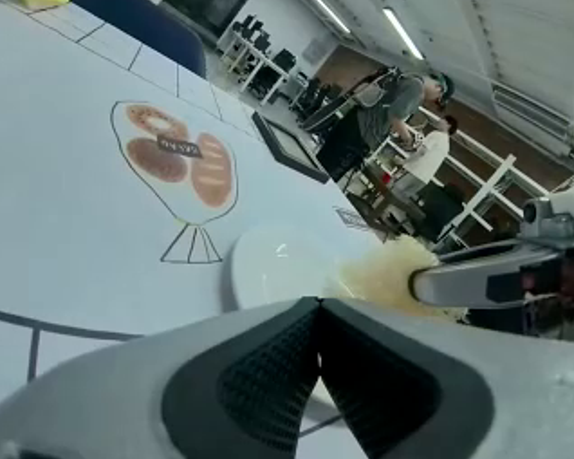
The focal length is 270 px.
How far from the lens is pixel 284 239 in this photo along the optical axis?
0.756ft

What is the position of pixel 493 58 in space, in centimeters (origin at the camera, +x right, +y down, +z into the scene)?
(278.5, -217.7, 255.1)

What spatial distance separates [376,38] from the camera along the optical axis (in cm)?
391.7

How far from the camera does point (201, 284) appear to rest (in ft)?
0.50

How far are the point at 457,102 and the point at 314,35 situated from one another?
2.80m

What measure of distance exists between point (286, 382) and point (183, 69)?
0.49 m

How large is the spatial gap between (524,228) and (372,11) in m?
4.94

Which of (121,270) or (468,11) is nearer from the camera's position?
(121,270)

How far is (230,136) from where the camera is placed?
337 mm

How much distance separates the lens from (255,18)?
3.73 metres

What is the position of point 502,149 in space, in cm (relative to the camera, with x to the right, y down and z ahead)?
(324.1, -107.0, 322.9)

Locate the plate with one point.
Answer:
[278, 261]

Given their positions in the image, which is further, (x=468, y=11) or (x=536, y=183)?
(x=536, y=183)

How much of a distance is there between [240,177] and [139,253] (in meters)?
0.15

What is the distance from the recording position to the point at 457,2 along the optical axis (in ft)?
6.36

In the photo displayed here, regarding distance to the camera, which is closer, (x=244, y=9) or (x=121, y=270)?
(x=121, y=270)

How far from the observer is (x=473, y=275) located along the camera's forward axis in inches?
6.38

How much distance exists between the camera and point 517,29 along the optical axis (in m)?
1.80
